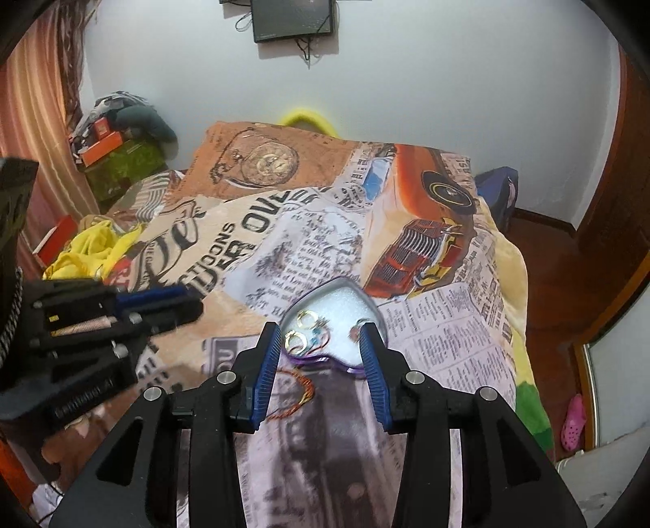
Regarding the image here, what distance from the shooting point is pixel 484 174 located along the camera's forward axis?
108.3 centimetres

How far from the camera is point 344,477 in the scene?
5.59 inches

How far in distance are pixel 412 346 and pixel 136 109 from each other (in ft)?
5.76

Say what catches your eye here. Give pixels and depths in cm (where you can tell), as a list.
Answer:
- orange thread bracelet (300,390)
- dark screen (294,18)
- purple heart-shaped tin (336,303): 25.2 cm

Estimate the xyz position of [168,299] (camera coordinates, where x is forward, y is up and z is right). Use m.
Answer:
(0.130, -0.018, -0.088)

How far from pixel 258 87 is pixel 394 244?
1.29m

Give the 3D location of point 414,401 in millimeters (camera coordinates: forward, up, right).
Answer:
(68, -42, 31)

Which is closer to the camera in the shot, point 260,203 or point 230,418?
point 230,418

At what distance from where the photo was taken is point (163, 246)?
33.3cm

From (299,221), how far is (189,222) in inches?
7.01

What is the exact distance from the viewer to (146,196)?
86.4 centimetres

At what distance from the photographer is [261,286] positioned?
11.16 inches

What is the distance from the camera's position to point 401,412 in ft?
0.21

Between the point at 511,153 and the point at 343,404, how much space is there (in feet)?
5.24

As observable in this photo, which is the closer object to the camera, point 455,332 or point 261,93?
point 455,332

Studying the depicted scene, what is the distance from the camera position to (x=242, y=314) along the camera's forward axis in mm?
269

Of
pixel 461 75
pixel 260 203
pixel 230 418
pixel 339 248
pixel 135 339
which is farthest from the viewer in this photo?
pixel 461 75

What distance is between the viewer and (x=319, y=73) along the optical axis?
98.5cm
